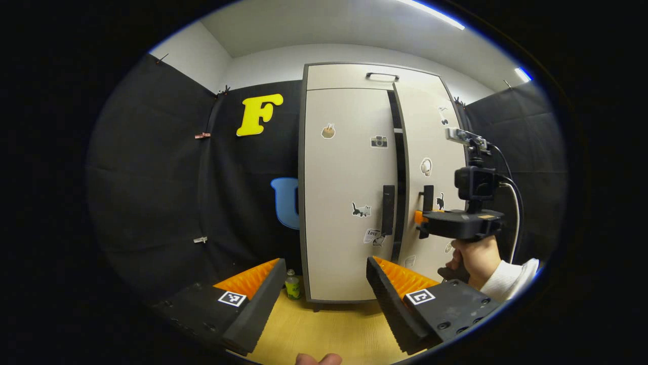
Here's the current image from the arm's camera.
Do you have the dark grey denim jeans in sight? Nope
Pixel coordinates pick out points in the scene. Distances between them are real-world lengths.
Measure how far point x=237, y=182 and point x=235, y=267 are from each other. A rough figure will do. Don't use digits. Sixty-seven centimetres
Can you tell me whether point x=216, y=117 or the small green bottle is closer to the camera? The small green bottle
